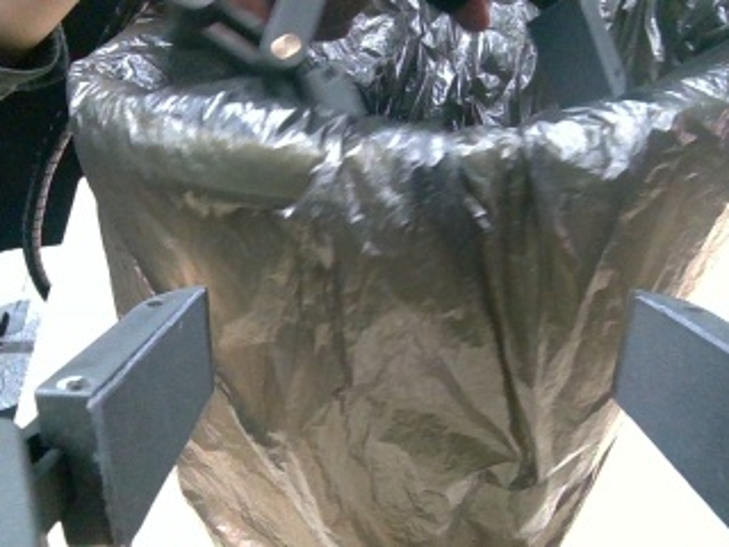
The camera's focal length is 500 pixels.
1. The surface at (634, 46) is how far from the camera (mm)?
The depth is 185 millimeters.
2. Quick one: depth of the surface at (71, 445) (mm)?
It's 62 millimeters away.
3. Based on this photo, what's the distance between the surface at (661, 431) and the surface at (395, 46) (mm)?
About 205 millimeters.
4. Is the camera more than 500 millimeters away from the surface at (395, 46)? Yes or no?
No.
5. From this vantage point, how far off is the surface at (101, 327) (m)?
The depth is 0.354 meters.
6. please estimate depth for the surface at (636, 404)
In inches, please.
About 3.8 inches from the camera.
